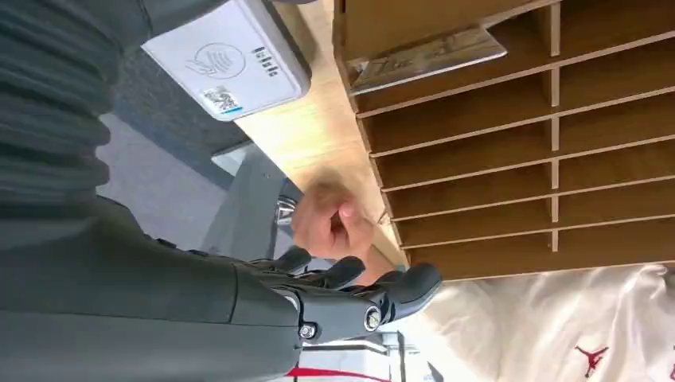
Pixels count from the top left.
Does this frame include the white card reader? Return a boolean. True
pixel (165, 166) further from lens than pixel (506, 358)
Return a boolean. True
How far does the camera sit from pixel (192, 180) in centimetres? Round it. About 183 centimeters
